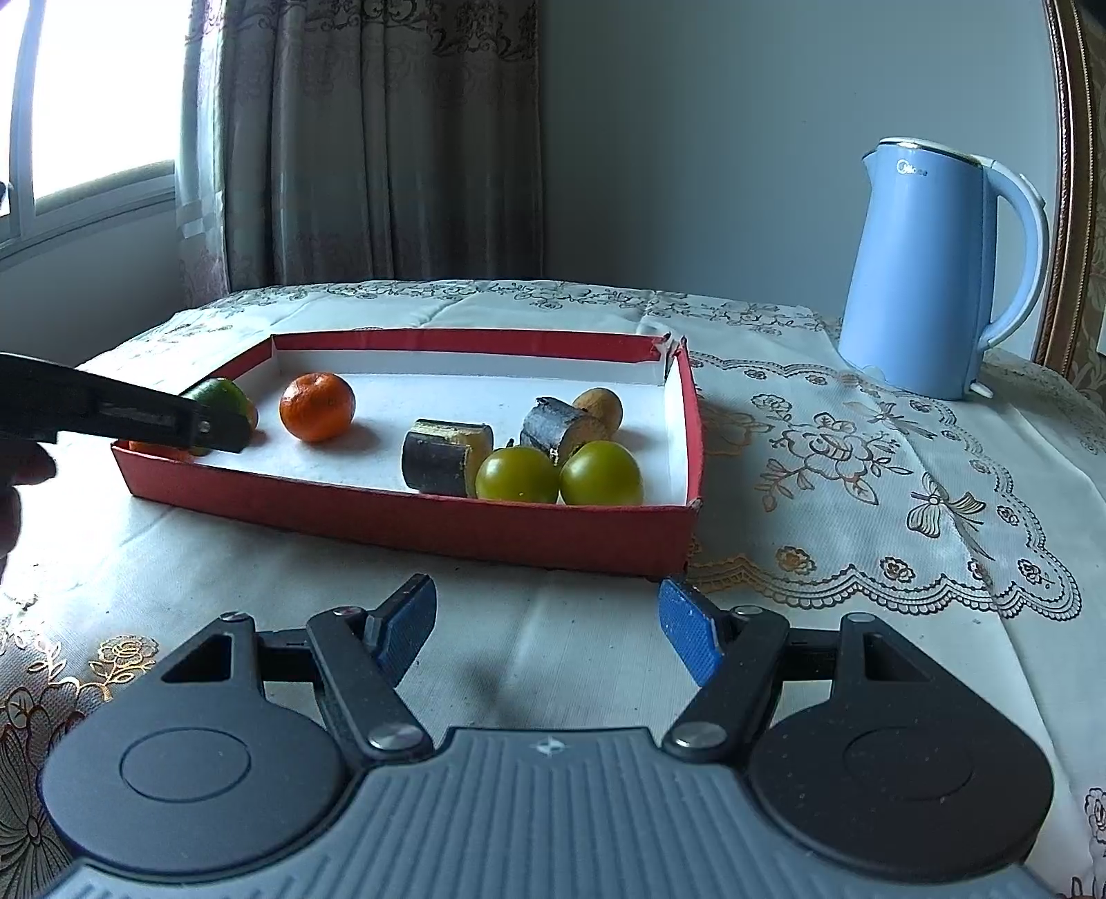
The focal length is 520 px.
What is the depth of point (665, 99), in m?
0.96
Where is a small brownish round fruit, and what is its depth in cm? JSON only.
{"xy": [601, 397], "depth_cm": 27.0}
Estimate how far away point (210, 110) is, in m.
0.59
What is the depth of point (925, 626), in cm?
16.0
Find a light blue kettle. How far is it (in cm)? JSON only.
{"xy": [919, 329], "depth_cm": 35.2}
